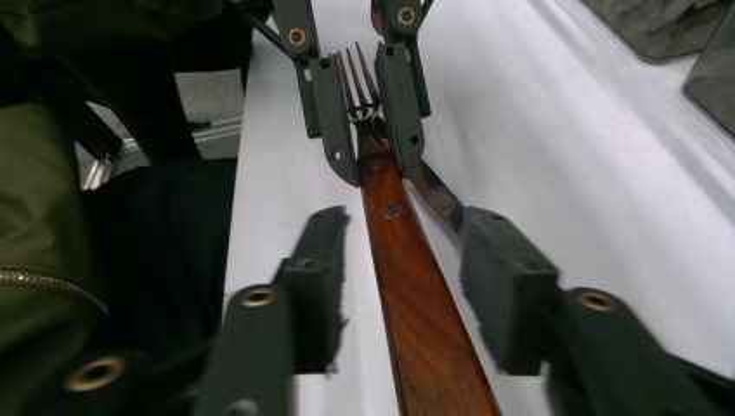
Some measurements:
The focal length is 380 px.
<question>What depth would a depth sensor at the camera report for the handle at pixel [416, 286] (meters)? Answer in JSON.</question>
<answer>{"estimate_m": 0.07}</answer>
<question>What's the distance from my viewpoint to the spot at [276, 316] (meters)? Answer in JSON.</question>
<answer>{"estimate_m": 0.06}</answer>
<question>Find the distance between the spot at [519, 149] and the camera. (Unit: meters) Answer in JSON.</question>
<answer>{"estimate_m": 0.21}</answer>
<question>Now find how far the spot at [276, 316] is from the handle at pixel [416, 286]. (Unit: meters) Answer in JSON.</question>
<answer>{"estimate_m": 0.03}</answer>
<question>I'd like the distance from the camera to the spot at [439, 87]. (Unit: meters) Answer in JSON.</question>
<answer>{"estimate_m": 0.25}</answer>
